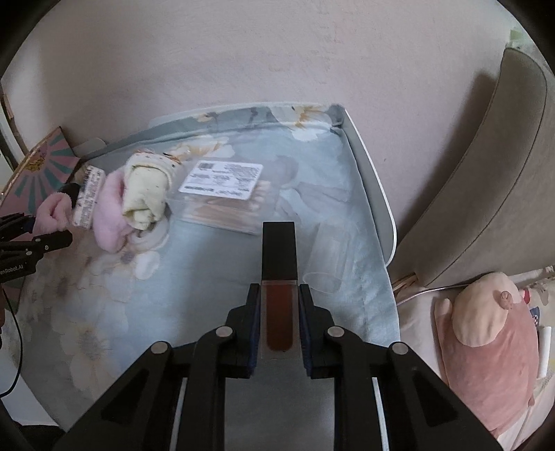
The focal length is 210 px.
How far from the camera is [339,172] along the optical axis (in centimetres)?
18.0

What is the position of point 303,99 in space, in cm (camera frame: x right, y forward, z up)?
(2.9, 20.5, 15.0)

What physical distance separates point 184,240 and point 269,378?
0.113 meters

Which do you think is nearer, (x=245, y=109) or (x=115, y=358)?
(x=115, y=358)

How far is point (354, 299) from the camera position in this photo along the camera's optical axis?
0.121 metres

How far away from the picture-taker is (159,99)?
0.197m

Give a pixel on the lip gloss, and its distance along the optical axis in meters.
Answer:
(279,278), 0.115 meters

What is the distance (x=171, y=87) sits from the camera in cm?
18.7

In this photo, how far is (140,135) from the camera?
0.235 metres

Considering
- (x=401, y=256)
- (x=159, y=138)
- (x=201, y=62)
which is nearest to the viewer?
(x=201, y=62)

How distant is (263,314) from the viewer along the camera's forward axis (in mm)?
106

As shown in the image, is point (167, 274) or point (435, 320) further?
point (435, 320)

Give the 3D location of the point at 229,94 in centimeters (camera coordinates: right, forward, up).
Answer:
(-5.5, 20.1, 15.7)

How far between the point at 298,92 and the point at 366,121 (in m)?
0.090

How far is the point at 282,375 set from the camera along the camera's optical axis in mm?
102

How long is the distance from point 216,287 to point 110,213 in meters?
0.107

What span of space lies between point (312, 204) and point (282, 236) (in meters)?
0.049

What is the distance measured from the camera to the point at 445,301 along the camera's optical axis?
265 millimetres
